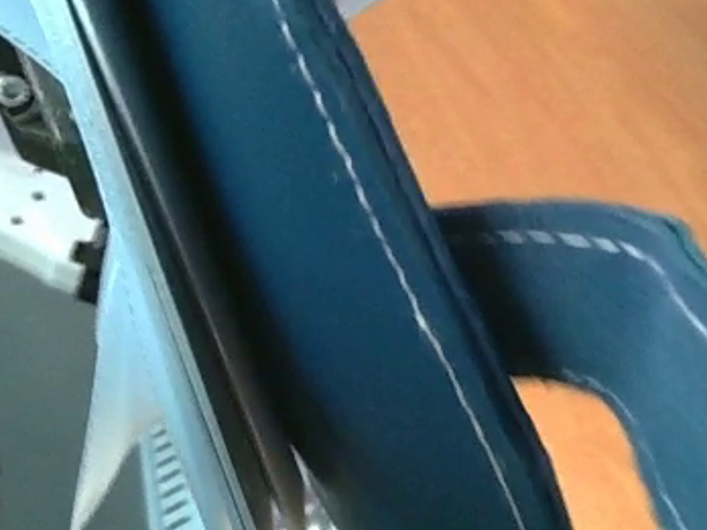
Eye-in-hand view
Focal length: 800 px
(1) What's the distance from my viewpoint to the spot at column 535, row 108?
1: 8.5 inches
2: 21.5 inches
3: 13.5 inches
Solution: 2
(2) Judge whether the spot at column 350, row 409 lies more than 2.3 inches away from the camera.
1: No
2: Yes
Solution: 2
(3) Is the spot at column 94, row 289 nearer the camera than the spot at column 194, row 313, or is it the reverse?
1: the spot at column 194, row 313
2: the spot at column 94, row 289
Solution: 1
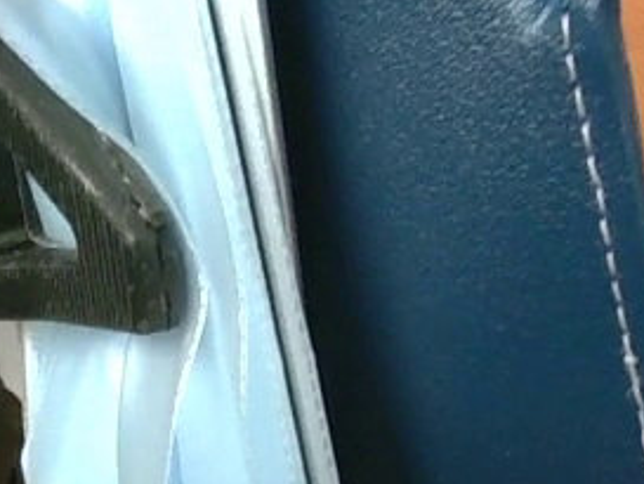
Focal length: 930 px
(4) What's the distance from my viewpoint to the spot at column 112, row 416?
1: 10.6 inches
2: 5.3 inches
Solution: 2
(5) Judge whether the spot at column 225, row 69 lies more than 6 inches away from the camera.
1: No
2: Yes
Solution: 1
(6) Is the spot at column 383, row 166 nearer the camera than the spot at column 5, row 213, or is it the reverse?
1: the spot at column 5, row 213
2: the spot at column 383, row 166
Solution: 2
